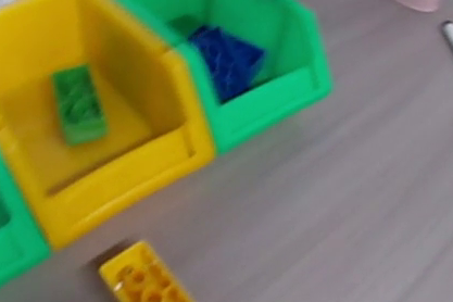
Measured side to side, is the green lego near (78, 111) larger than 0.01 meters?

Yes.

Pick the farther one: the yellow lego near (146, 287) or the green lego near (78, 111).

The green lego.

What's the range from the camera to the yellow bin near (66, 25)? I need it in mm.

346 millimeters.

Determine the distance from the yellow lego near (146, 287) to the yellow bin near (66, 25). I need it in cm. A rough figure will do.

22 centimeters.

